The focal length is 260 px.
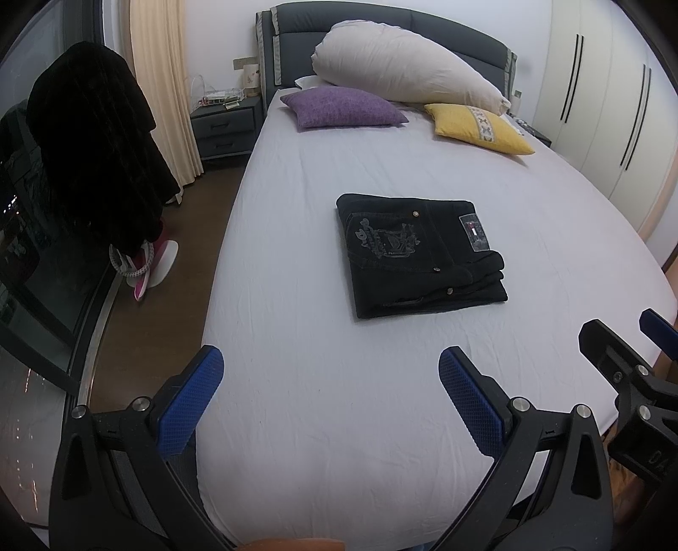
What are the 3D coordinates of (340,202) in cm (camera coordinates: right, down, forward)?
(1.4, -13.4, 48.2)

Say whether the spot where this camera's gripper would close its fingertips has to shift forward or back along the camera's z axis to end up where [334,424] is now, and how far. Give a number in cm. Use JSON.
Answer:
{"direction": "forward", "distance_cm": 12.1}

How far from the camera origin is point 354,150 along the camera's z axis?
28.68 inches

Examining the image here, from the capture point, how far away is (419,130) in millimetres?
931

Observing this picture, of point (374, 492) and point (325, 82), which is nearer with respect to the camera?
point (374, 492)

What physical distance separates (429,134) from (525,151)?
426mm

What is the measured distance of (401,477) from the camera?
0.207 metres

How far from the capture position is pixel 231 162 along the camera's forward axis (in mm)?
1806

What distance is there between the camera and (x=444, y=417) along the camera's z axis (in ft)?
0.827

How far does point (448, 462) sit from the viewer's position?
0.703 ft

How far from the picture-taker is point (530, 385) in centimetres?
26.7

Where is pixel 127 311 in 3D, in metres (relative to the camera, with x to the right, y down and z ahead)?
(-1.052, 0.189, 1.026)

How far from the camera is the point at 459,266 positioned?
0.374 meters

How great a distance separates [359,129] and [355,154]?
0.857 feet

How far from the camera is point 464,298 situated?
354mm

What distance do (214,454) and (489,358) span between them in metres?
0.363

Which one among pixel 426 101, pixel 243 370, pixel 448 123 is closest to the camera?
pixel 243 370

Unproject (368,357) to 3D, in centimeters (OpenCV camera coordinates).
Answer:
(4.2, 10.2, 30.7)

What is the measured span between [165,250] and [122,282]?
354 millimetres

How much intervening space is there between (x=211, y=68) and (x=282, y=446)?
2.325m

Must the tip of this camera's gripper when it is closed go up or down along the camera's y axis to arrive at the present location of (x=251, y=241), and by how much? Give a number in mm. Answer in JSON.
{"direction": "up", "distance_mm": 93}

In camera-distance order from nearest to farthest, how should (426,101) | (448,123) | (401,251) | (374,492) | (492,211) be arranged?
(374,492) → (401,251) → (492,211) → (448,123) → (426,101)

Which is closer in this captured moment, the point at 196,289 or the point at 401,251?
the point at 401,251

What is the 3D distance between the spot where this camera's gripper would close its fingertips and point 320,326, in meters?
0.210

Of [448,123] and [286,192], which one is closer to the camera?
[286,192]

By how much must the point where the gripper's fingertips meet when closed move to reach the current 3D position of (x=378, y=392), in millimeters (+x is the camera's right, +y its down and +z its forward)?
(51, 100, 147)

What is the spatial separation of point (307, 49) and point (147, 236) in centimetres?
159.2
